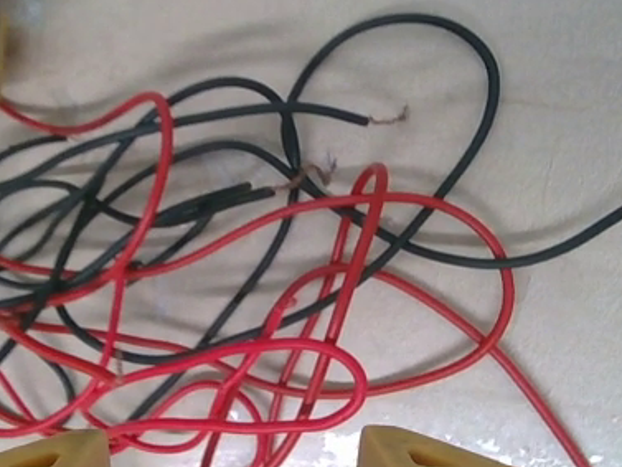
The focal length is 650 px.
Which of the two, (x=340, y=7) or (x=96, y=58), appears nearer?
(x=340, y=7)

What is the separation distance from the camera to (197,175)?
0.231 m

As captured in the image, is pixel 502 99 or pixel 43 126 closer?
pixel 502 99

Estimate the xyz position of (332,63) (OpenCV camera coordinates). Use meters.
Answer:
(0.007, -0.056, 0.216)

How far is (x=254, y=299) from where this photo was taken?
9.01 inches

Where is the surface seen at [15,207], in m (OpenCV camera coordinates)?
(-0.121, -0.011, 0.254)

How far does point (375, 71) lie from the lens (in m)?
0.213

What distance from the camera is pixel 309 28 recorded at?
217 mm

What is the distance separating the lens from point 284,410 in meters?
0.229

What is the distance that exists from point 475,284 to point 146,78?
136 mm

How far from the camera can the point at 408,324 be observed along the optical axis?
0.707ft

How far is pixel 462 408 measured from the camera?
213 millimetres

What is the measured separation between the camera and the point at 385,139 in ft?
0.700

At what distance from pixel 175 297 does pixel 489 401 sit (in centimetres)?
11.2

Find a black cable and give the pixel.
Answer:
[494, 84]

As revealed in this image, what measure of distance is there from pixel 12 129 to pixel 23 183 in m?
0.024

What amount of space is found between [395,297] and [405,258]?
13 millimetres
